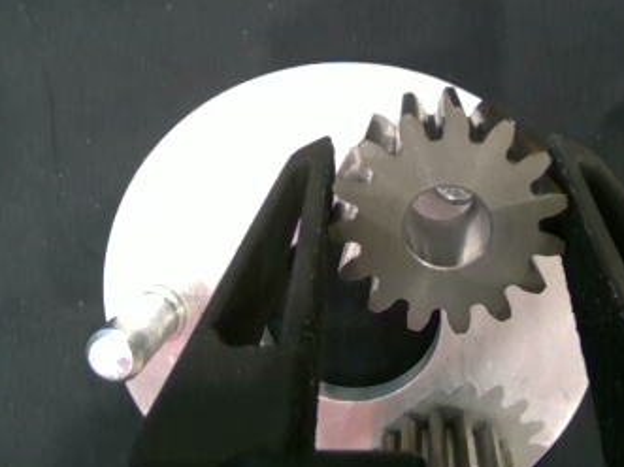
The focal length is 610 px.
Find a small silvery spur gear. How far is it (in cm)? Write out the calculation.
Pixel: (442, 262)
Edge pixels: (345, 162), (530, 259)
Size in pixels = √((530 - 345)² + (259 - 162)²) = 209 px
Real size ≈ 3.7 cm
Distance from the camera = focal length × real size / size in pixels = 610 × 3.7 / 209 = 10.8 cm
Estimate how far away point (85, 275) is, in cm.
17.7
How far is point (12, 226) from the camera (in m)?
0.175
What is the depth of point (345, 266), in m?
0.110
